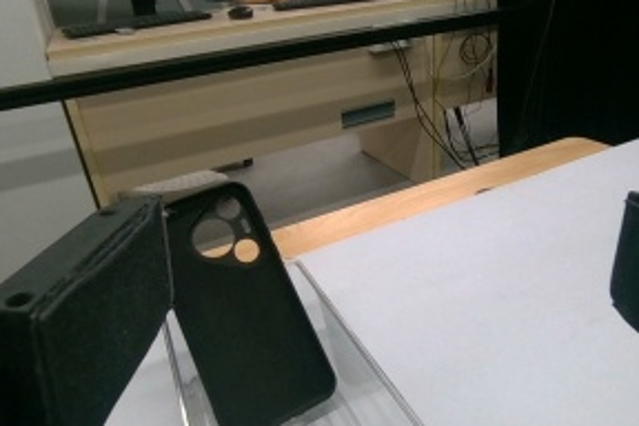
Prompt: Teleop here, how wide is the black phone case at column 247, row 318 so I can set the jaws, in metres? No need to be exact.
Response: 0.08 metres

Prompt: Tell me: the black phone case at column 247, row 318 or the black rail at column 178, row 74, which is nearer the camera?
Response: the black phone case

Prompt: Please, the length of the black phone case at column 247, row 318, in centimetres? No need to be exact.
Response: 16 centimetres

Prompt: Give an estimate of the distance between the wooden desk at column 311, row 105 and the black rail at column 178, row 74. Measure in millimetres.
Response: 585 millimetres

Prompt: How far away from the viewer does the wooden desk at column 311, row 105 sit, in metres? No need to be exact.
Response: 1.56 metres

